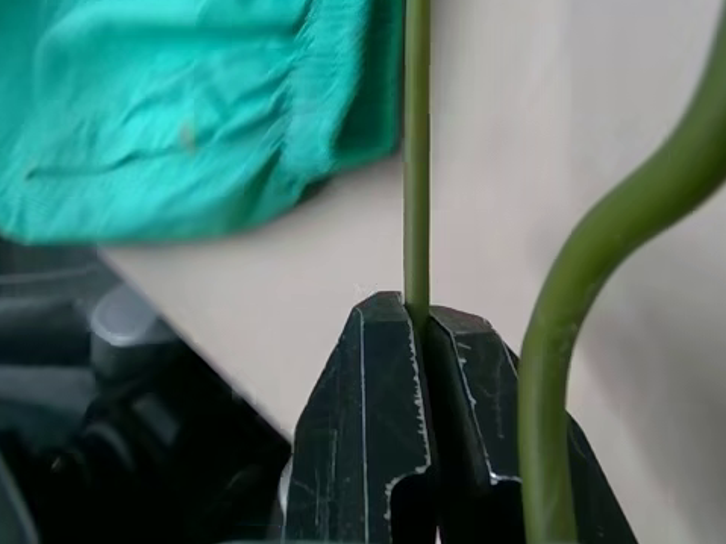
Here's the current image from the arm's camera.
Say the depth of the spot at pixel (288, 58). 16.6 centimetres
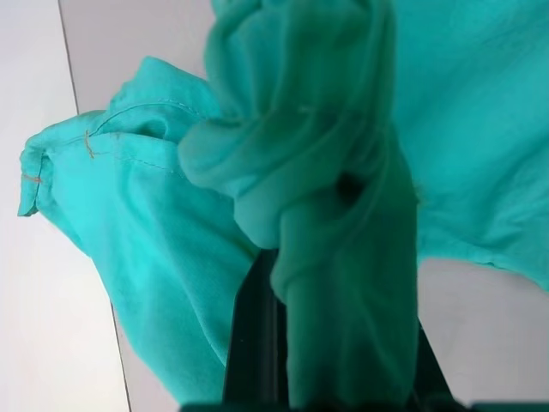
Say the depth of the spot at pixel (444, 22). 12.8 centimetres
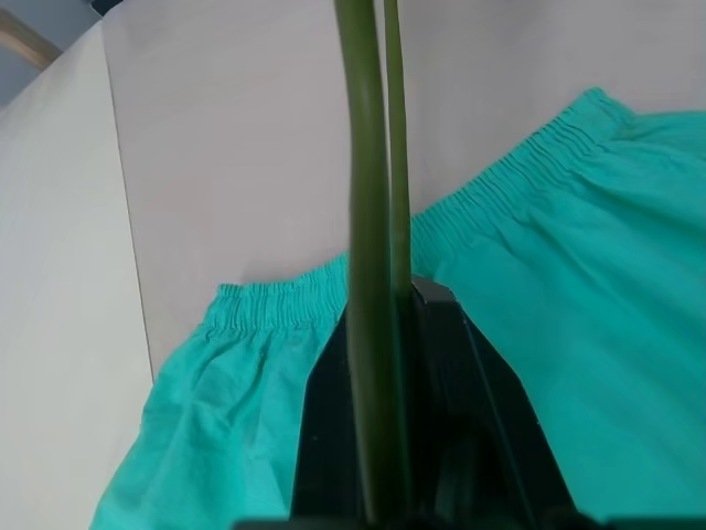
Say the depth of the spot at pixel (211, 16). 39.1 centimetres
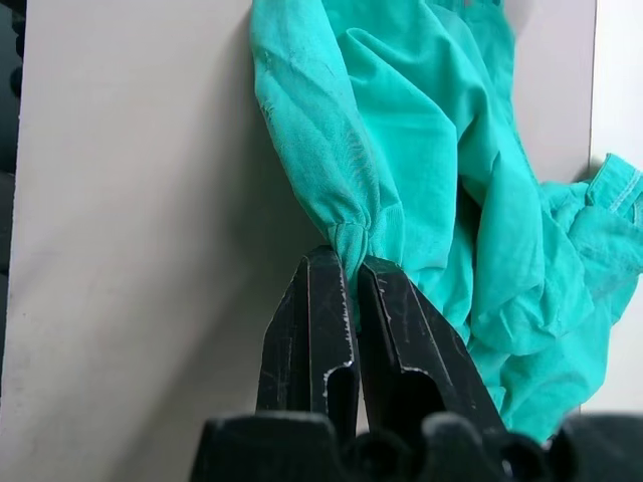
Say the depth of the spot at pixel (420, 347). 6.3 centimetres
